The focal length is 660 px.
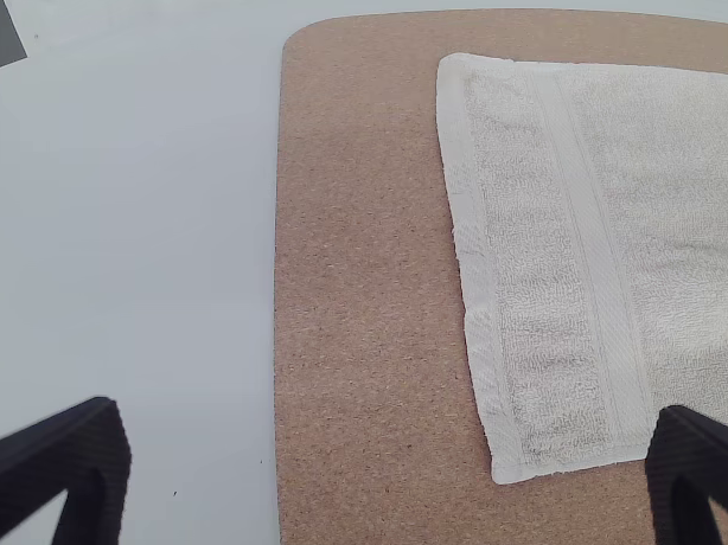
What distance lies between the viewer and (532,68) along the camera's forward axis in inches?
16.06

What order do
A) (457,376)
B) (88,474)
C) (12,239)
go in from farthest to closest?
(12,239) > (457,376) > (88,474)

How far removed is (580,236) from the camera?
33.4cm

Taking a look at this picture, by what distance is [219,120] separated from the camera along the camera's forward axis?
401mm

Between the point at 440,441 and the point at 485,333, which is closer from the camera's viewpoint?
the point at 440,441

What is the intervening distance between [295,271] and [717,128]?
0.960 ft

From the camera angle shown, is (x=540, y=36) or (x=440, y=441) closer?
(x=440, y=441)

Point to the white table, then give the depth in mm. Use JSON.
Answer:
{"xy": [163, 262], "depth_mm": 345}

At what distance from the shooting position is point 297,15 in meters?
0.459

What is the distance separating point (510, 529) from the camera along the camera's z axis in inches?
10.12

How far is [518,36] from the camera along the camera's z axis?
42.9 cm

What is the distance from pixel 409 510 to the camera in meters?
0.265

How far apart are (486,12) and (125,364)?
13.71 inches

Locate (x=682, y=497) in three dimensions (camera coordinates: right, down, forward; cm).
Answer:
(4.8, 3.4, 8.4)

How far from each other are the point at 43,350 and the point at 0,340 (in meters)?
0.036

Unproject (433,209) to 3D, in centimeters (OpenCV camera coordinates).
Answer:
(3.7, -3.4, 34.9)

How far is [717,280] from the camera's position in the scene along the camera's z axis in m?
0.312

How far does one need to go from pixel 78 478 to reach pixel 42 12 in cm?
79.8
